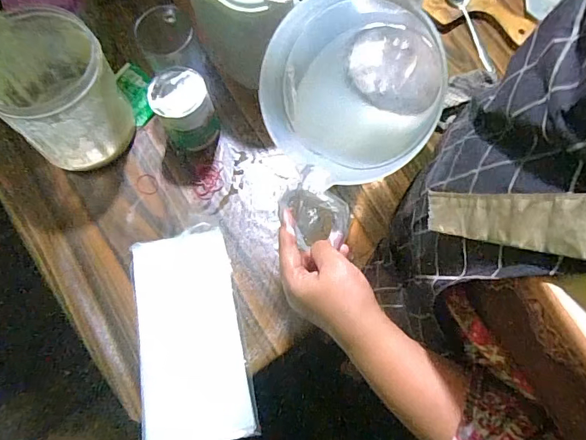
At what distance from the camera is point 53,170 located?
0.601 m

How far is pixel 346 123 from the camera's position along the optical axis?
48.9 centimetres

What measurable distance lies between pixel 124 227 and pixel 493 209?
0.487 m

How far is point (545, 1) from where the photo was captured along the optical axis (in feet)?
2.213

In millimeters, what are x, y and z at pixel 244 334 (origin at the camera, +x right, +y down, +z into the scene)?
(-63, 147, 558)

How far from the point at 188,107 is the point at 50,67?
0.689 ft

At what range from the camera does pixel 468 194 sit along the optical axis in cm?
27.2

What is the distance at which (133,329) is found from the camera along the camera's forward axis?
56.3 cm

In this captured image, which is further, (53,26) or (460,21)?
(460,21)

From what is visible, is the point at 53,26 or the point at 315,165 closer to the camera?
the point at 315,165

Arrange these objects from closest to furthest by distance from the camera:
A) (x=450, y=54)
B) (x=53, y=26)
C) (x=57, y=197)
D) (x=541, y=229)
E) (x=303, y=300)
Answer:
(x=541, y=229) < (x=303, y=300) < (x=53, y=26) < (x=57, y=197) < (x=450, y=54)

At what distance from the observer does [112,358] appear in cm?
54.5

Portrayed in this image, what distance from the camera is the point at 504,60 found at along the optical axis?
687 millimetres

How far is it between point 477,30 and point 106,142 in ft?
1.927

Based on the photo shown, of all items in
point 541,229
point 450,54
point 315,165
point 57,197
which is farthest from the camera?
point 450,54

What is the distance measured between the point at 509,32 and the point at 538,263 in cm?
62.7

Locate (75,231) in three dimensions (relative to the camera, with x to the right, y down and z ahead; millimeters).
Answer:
(-291, 16, 582)

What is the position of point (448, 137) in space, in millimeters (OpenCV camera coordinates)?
(129, -68, 365)

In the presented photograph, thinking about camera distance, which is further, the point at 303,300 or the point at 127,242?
the point at 127,242

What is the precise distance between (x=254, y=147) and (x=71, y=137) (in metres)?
0.237

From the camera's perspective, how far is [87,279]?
576mm

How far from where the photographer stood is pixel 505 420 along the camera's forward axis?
0.294 m

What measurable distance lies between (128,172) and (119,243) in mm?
105
